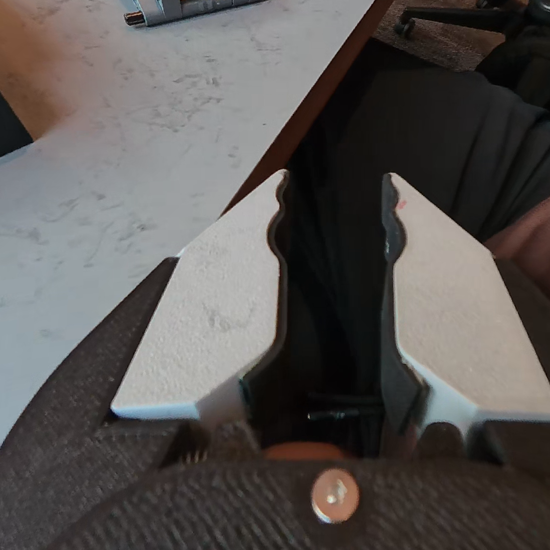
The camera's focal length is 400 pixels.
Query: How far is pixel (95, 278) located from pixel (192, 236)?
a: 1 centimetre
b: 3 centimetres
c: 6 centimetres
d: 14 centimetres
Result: b: 3 centimetres
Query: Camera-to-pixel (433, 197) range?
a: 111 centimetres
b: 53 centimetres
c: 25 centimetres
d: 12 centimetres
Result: c: 25 centimetres
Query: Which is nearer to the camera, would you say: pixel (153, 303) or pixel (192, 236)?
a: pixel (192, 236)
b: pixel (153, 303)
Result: b: pixel (153, 303)
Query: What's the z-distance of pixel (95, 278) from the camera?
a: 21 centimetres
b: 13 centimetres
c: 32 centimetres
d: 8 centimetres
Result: b: 13 centimetres
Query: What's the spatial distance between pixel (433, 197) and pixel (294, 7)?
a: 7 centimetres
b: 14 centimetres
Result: b: 14 centimetres
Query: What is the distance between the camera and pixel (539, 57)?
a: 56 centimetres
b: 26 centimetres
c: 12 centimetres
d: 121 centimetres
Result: a: 56 centimetres
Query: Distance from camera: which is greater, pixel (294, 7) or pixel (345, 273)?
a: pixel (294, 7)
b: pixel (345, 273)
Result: b: pixel (345, 273)
